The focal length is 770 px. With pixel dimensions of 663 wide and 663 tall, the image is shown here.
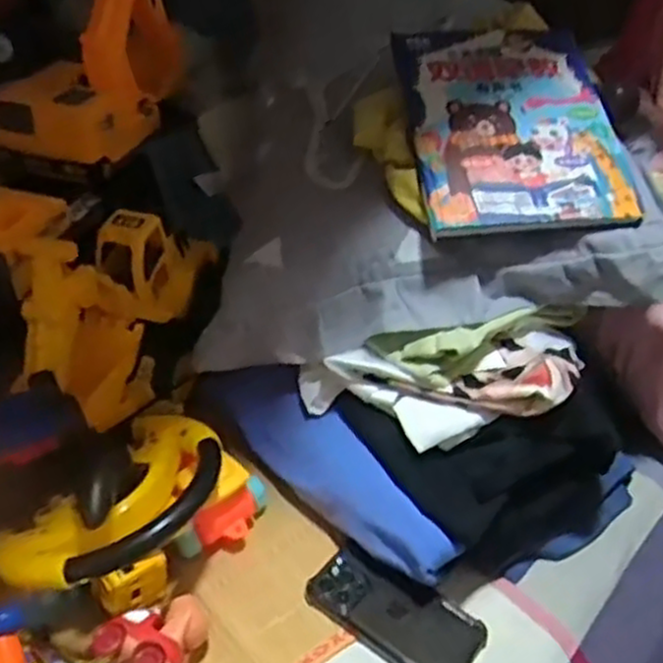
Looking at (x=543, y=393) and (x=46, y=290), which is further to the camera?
(x=46, y=290)

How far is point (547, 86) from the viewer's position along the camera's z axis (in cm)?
76.4

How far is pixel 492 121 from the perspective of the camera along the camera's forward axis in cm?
72.5

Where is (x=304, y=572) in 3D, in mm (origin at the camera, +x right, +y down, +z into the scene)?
(-24, 213, 690)

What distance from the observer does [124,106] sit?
1.049m

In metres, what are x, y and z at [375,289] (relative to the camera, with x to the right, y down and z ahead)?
(0.040, -0.038, 0.703)

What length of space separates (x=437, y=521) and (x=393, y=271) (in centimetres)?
22.5

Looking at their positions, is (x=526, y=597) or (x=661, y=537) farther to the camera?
(x=661, y=537)

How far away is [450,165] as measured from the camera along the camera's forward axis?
0.688 m

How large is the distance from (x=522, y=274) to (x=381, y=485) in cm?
22.8

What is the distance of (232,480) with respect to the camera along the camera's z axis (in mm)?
688

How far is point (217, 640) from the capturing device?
0.640 metres

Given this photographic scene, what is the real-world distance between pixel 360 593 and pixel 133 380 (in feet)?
1.003

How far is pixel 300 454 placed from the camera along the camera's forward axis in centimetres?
74.2

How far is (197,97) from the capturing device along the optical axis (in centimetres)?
128.7

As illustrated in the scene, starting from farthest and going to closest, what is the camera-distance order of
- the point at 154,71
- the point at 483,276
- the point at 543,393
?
1. the point at 154,71
2. the point at 483,276
3. the point at 543,393

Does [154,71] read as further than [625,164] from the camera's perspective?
Yes

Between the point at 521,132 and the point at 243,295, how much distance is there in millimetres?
307

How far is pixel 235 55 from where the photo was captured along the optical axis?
127.1 centimetres

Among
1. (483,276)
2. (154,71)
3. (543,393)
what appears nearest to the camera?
(543,393)

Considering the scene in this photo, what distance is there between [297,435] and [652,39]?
0.675m

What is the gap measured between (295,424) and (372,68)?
1.356ft

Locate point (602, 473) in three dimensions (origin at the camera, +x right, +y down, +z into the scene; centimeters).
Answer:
(24.6, 12.9, 69.0)
